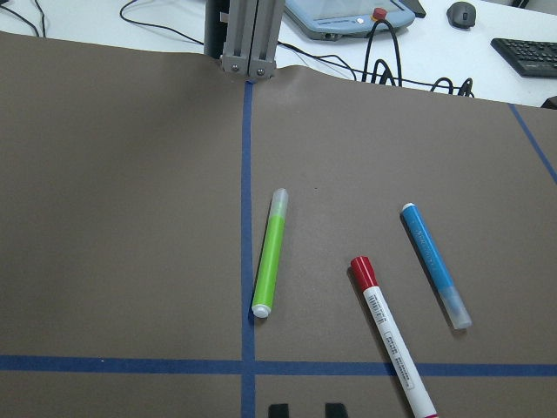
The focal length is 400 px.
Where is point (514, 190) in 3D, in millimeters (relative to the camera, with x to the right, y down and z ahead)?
(284, -25, 485)

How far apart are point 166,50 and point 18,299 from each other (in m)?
0.567

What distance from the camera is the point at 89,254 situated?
0.330 m

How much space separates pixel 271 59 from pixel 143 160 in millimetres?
219

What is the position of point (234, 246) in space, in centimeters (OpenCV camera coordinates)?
(-3.9, 3.2, 36.2)

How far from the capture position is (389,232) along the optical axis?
1.332 feet

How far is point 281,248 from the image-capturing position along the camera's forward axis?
14.55 inches

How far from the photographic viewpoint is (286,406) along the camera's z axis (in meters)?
0.286

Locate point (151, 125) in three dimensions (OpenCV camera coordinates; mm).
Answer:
(-138, -92, 439)

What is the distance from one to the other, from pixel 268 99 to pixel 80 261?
11.60 inches

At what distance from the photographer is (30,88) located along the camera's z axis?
441 mm

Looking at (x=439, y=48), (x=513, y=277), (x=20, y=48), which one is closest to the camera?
(x=513, y=277)

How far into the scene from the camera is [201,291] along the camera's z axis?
1.078 feet

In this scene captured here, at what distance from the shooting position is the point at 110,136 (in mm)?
418

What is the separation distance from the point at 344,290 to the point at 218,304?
0.111 metres

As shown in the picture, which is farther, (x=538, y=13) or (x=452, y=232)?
(x=538, y=13)

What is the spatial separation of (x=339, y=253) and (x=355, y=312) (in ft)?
0.191

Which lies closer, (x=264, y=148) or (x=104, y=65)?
(x=264, y=148)

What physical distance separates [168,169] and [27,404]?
0.745 feet

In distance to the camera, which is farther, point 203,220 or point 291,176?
point 291,176

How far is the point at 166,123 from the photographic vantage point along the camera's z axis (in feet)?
1.461

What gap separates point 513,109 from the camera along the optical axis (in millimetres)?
604

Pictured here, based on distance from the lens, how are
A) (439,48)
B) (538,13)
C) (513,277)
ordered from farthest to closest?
(538,13)
(439,48)
(513,277)
